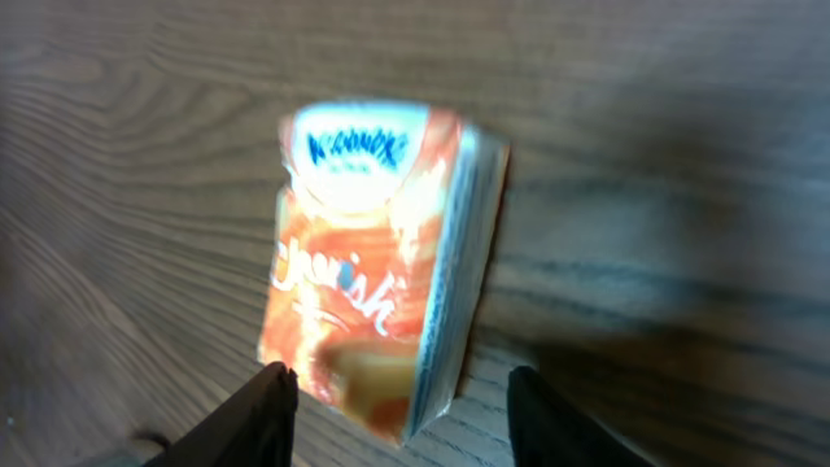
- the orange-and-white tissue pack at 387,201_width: 5.4 cm
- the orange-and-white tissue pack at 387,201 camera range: 9.2 cm
